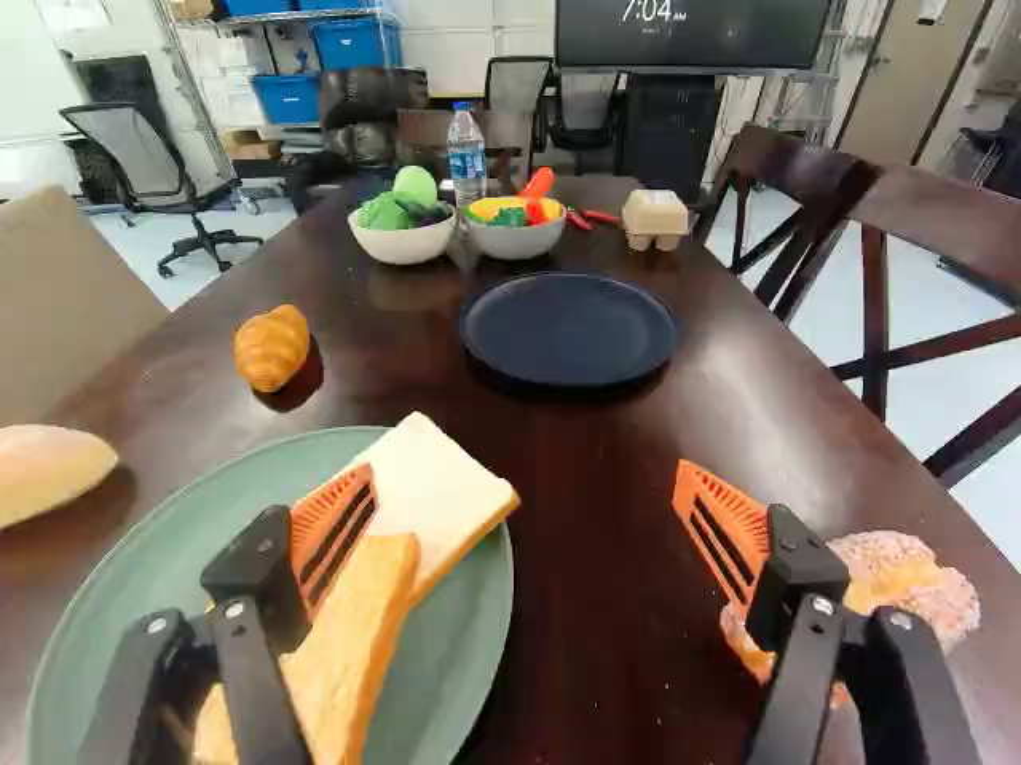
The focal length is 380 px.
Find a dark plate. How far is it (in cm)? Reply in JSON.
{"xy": [570, 332], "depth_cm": 44.3}
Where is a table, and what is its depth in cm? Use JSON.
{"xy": [752, 383], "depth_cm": 37.5}
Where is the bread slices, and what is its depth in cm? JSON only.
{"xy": [439, 486], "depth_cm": 24.4}
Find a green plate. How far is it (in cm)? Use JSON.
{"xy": [192, 517], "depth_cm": 25.2}
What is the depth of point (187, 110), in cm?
312.2
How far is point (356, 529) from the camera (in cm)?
16.2
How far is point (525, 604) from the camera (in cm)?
22.4
